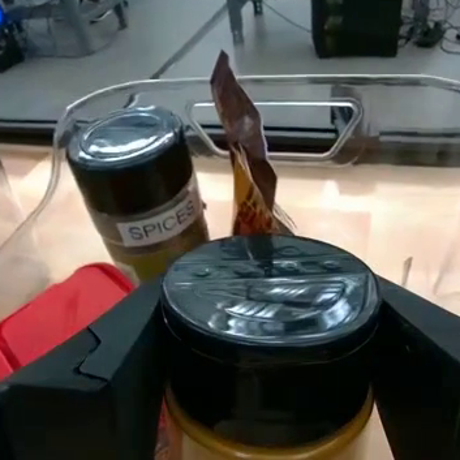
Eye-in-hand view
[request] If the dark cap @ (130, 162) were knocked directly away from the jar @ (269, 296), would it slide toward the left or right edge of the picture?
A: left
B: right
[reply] A
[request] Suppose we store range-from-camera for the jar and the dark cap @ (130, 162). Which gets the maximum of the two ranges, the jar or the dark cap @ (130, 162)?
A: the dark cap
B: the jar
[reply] A
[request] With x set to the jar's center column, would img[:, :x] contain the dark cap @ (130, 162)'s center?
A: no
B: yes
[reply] B
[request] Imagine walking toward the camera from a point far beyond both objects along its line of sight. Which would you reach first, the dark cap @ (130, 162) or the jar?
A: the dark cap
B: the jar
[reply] A
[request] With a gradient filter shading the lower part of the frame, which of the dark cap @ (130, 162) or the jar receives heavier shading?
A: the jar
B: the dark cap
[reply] A
